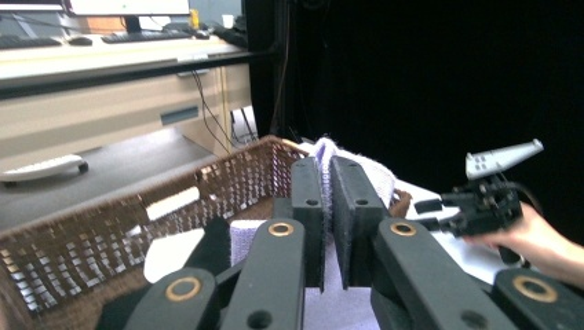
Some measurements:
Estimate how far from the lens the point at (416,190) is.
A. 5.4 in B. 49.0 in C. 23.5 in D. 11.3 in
C
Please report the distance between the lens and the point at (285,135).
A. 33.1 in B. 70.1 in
B
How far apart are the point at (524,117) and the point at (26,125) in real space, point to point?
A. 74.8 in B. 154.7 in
A
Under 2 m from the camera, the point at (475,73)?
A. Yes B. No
A
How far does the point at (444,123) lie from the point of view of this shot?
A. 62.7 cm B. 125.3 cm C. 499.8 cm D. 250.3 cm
B
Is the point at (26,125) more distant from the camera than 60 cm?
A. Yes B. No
A
